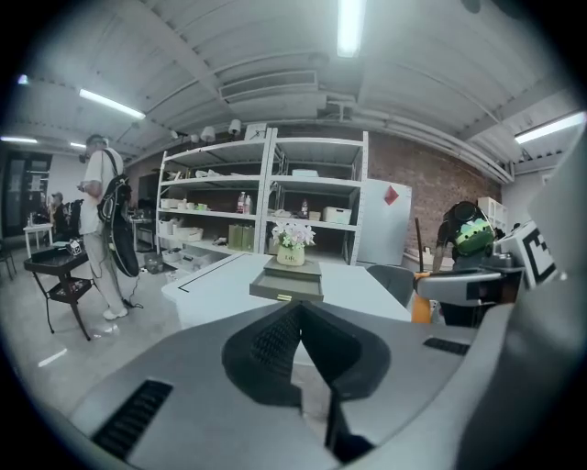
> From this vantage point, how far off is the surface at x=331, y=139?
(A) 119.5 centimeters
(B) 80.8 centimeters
(A)
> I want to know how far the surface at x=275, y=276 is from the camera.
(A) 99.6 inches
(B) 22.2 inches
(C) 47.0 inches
(B)
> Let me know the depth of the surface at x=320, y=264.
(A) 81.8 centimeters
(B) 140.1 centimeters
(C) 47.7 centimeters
(A)
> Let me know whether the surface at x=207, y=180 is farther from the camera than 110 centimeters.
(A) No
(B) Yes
(B)
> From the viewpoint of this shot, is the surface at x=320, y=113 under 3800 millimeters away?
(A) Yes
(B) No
(A)
